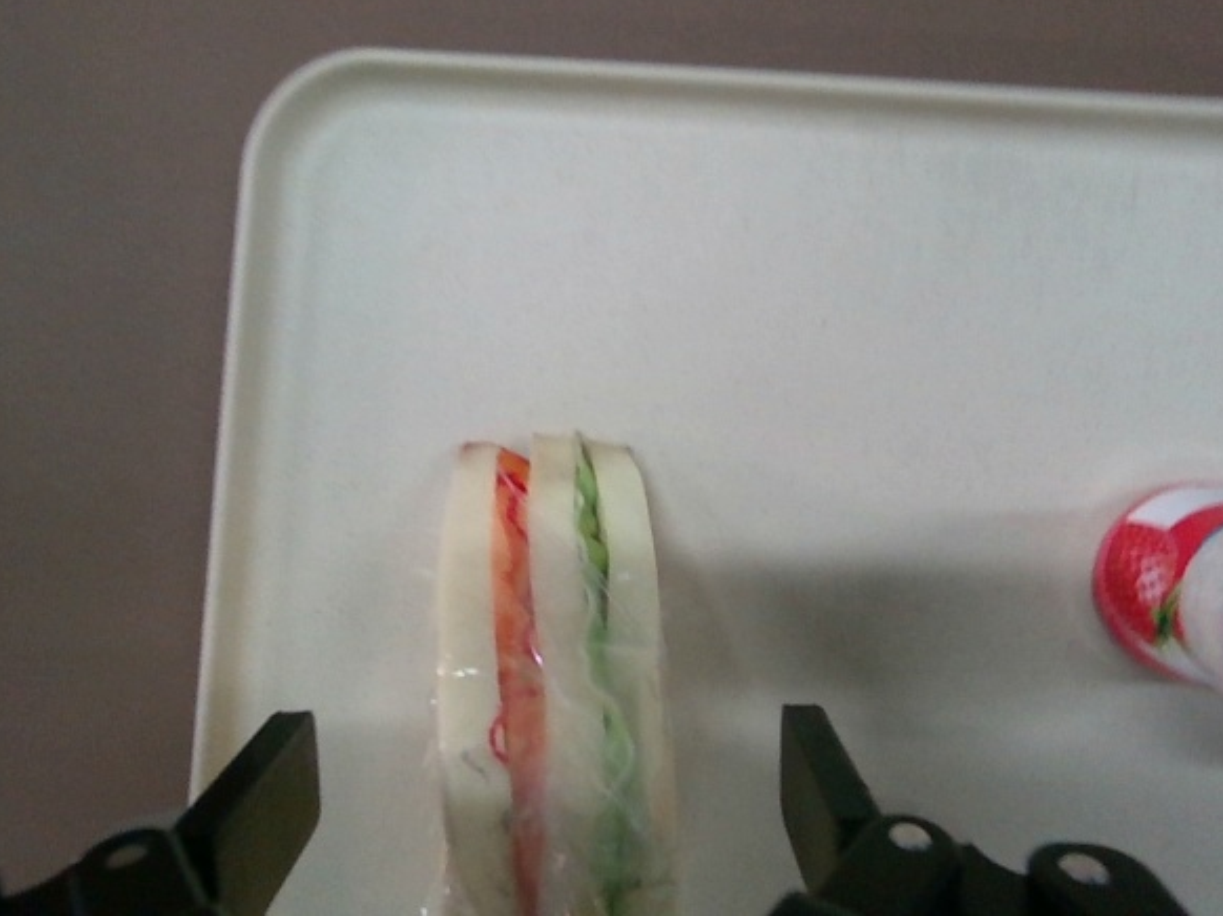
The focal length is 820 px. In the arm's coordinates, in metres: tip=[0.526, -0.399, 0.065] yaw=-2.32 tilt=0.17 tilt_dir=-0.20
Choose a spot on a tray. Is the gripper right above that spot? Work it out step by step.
Tray: at (894, 328)
Spot straight below the gripper: (542, 684)
Gap right in the picture: about 0.084 m
Gap up in the picture: about 0.074 m
Picture right, in the arm's axes = (cos(yaw), sin(yaw)) = (cos(-2.32), sin(-2.32)) = (-0.681, -0.732)
Picture up, in the arm's axes = (-sin(yaw), cos(yaw)) = (0.732, -0.681)
Move = gap right * picture right + gap up * picture up = 0.084 * (-0.681, -0.732) + 0.074 * (0.732, -0.681) = (-0.003, -0.112) m
Goal = tip + move = (0.526, -0.399) + (-0.003, -0.112) = (0.523, -0.511) m
Distance to move = sqrt((-0.003)^2 + (-0.112)^2) = 0.112 m
Lined up (within 0.02 m)? 0.112 >= 0.02, so no
